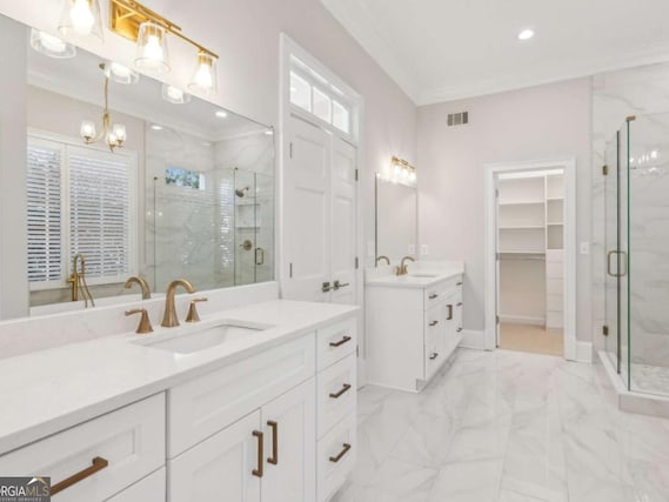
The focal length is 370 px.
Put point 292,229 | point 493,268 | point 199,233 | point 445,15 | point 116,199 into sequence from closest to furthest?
point 116,199 → point 199,233 → point 292,229 → point 445,15 → point 493,268

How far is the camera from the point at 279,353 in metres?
1.28

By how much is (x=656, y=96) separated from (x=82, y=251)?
462 cm

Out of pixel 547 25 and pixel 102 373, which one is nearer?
pixel 102 373

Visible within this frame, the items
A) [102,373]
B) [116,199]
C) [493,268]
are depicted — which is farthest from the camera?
[493,268]

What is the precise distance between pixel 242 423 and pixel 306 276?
1340 millimetres

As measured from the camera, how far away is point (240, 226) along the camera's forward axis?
1953 millimetres

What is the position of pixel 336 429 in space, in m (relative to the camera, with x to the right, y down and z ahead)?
(0.01, 0.79, 1.62)

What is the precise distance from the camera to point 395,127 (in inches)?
151

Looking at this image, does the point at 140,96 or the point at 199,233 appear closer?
the point at 140,96

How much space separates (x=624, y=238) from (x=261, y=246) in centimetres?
307

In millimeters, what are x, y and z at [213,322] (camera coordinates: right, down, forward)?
(-499, 298, 1551)

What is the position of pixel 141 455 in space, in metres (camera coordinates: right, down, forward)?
(-0.43, 0.46, 0.85)

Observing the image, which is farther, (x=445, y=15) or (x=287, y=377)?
(x=445, y=15)

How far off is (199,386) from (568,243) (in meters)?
3.86

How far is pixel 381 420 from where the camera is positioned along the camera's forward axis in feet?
8.18

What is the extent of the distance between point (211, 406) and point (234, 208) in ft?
3.65

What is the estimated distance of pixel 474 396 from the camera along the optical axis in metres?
2.85

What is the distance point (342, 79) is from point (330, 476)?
2608 millimetres

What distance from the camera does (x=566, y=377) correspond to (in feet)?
10.5

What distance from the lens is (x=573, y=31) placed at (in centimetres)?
312

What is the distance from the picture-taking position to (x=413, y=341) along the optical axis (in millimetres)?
2918

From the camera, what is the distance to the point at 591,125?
11.7 ft
